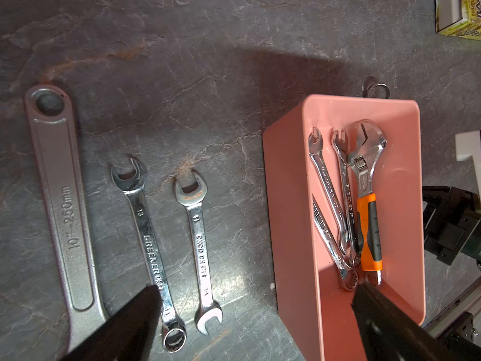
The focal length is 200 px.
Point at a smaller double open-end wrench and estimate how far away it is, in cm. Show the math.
Pixel: (314, 139)
Endpoints: (311, 132), (346, 254)
Size in pixels = √((346 − 311)² + (254 − 132)²) = 127 px
True size ≈ 16.3 cm
Depth = focal length × true size ÷ size in pixels = 200 × 16.3 ÷ 127 = 25.7 cm
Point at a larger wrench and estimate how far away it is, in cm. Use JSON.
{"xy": [48, 106], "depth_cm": 15.0}
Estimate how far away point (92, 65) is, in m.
0.161
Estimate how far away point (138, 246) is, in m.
0.178
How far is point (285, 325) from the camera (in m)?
0.225
